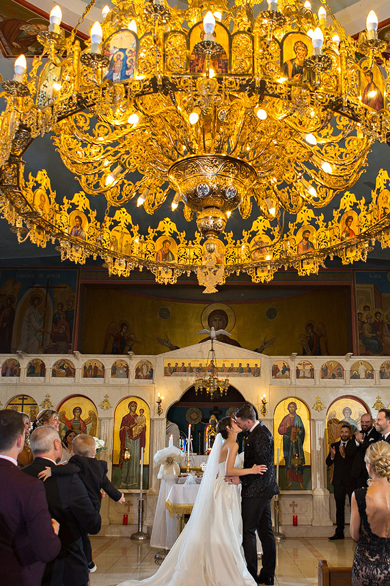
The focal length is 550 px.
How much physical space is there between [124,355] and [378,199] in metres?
9.67

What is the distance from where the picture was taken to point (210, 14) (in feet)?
10.8

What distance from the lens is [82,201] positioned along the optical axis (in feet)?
18.1

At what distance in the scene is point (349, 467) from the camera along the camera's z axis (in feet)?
35.4

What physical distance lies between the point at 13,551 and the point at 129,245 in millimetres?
3461

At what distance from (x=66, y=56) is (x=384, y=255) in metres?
11.8

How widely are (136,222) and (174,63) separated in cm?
960

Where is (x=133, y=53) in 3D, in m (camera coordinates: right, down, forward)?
(-0.39, -1.54, 3.60)

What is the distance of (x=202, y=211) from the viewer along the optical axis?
197 inches

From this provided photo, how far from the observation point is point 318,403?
13.1 metres

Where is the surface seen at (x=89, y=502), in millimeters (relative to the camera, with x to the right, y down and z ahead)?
(-763, 1515, 3994)

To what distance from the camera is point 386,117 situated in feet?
12.1

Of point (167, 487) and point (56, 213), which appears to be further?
point (167, 487)

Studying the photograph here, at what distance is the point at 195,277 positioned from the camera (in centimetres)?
1518

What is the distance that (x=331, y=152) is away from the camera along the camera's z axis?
196 inches

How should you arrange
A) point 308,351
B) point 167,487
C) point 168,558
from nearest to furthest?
point 168,558
point 167,487
point 308,351

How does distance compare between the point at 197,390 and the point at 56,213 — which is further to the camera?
the point at 197,390

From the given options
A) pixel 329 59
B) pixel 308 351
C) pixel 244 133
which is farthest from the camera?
pixel 308 351

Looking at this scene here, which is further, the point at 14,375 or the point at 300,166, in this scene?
the point at 14,375

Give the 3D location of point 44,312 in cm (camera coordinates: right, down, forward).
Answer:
(-437, 57, 1632)

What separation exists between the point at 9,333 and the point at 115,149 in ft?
40.9

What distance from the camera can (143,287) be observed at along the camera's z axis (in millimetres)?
17079

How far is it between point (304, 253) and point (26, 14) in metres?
4.25
